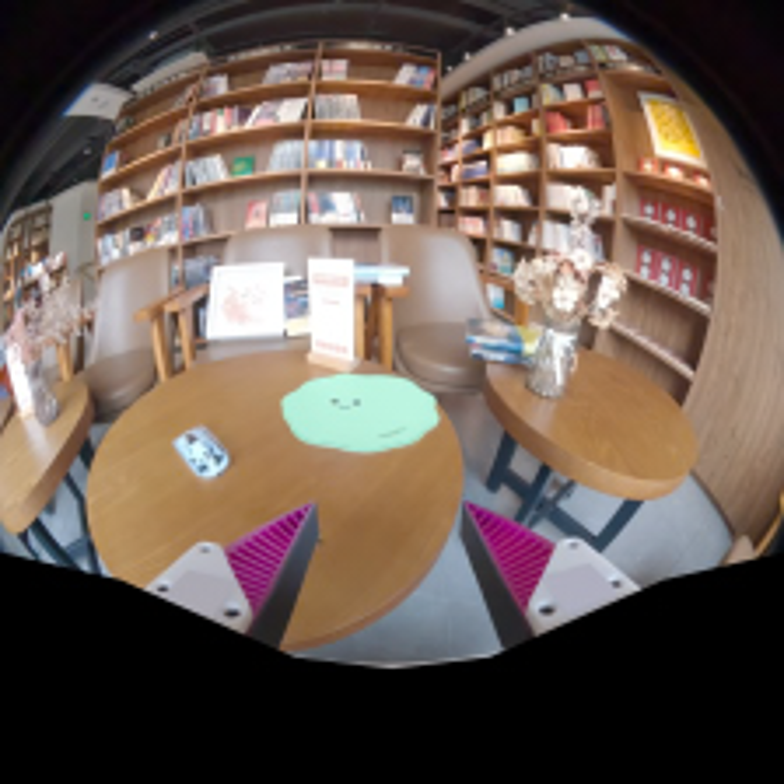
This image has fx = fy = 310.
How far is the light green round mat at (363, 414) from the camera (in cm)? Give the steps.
Actual size: about 23.8 cm
Endpoints: (285, 414), (435, 414)
Apparent size = 435 - 285 = 150 px
Depth = focal length * actual size / apparent size = 310 * 23.8 / 150 = 49.2 cm
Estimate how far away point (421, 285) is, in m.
1.221
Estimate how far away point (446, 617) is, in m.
0.632
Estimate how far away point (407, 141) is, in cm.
175.9
